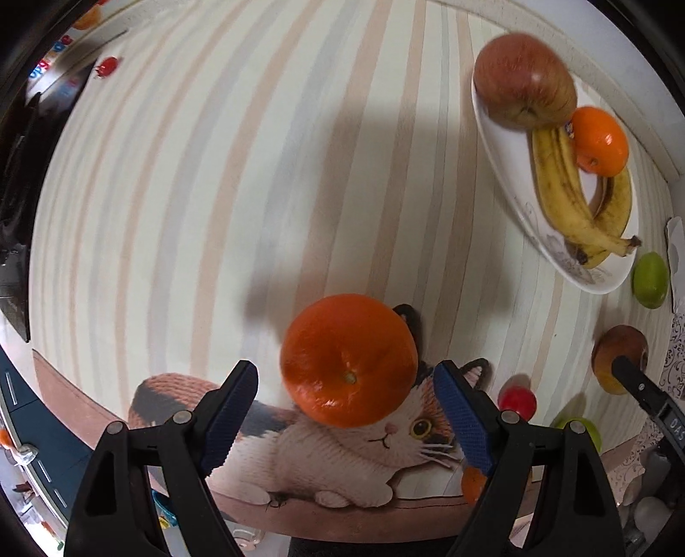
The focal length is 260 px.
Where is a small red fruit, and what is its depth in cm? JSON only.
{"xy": [519, 399], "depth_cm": 13.6}
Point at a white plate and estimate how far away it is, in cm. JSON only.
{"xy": [505, 145], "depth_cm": 13.1}
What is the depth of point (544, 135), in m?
0.110
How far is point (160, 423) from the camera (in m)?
0.148
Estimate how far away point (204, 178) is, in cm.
14.0
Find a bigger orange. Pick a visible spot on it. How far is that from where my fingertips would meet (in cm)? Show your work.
Where the fingertips would meet: at (343, 359), depth ≈ 13.1 cm
Bigger orange: at (348, 352), depth ≈ 9.9 cm
Ahead = object depth − fingertip depth = 9.9 − 13.1 = -3.2 cm
Right of the fingertips ≈ 0.2 cm
Down from the fingertips ≈ -1.1 cm
Total distance = √(ahead² + right² + down²) = √((-3.2)² + 0.2² + (-1.1)²) = 3.4 cm
